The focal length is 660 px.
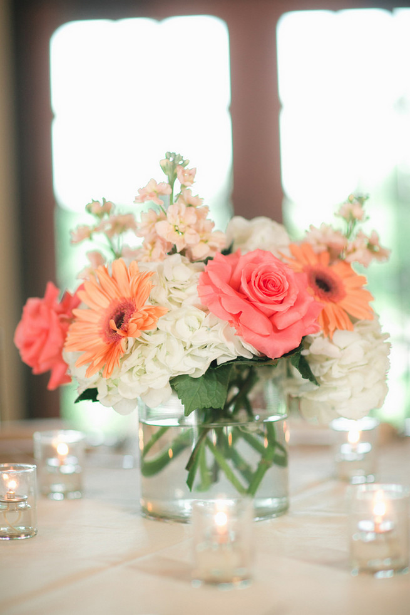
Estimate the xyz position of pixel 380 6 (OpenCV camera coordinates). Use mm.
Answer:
(795, -1360, 2990)

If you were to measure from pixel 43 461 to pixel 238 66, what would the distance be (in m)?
2.38

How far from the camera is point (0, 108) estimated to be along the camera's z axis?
2885mm

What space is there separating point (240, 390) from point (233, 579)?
287 millimetres

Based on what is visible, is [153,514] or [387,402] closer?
[153,514]

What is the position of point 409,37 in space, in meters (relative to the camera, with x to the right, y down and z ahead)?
(0.94, -1.24, 3.04)

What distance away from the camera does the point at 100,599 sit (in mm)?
578

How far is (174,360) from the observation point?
0.72 metres

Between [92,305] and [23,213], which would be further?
[23,213]

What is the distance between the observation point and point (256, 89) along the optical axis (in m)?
2.97

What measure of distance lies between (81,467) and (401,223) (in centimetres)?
237

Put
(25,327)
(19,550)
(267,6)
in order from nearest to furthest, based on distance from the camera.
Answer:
(19,550)
(25,327)
(267,6)

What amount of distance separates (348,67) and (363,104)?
0.59 feet

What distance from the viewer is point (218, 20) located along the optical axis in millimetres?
2975

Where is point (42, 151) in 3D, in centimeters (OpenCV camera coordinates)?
(-74, -71, 302)

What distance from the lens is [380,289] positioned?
3.05 metres

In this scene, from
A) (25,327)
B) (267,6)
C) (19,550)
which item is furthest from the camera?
(267,6)

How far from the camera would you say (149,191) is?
0.78m

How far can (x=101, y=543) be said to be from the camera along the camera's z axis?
0.75 meters

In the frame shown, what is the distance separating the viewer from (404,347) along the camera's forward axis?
3.01 meters

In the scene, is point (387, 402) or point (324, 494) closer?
point (324, 494)

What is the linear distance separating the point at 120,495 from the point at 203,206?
487 mm

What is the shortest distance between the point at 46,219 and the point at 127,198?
1.26 feet
